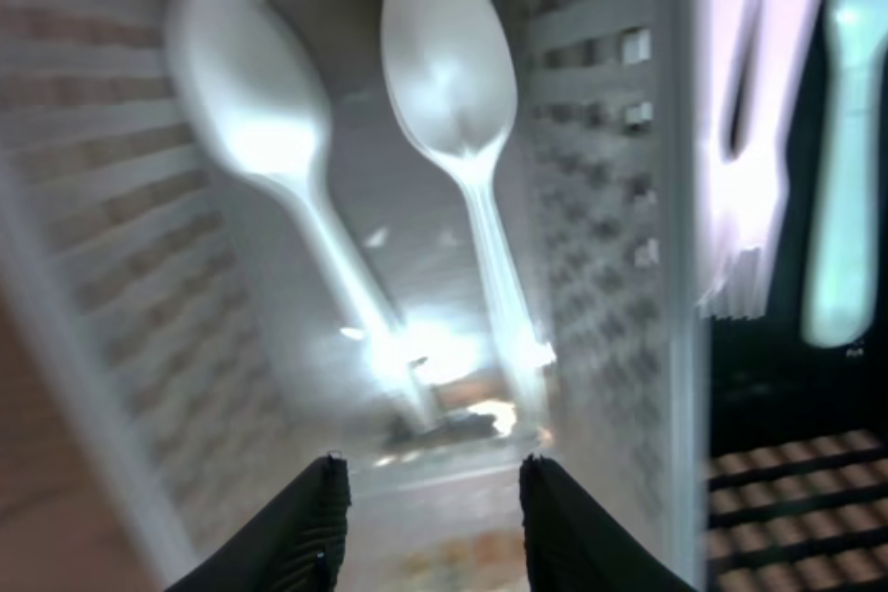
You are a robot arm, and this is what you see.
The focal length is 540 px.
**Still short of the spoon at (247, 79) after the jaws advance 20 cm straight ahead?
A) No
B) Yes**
A

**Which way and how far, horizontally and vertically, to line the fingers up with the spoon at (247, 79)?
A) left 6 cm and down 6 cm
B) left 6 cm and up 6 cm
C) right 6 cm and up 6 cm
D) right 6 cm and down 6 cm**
B

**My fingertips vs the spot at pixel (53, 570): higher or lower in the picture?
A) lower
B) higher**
B

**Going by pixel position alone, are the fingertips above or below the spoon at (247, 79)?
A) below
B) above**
A

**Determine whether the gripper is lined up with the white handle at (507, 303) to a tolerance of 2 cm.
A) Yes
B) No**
B

